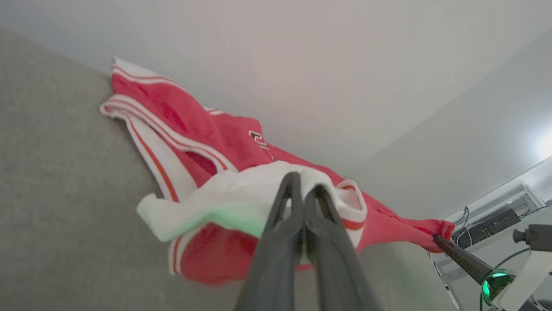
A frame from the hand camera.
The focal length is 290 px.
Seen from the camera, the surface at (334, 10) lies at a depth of 39.5 cm.
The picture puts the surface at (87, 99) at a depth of 24.6 cm.
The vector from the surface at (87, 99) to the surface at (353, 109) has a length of 43.6 cm.
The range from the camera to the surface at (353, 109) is 55.3 cm.
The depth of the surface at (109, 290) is 16.7 cm.
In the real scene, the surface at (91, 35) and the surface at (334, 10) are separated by 31.4 cm, point to point.
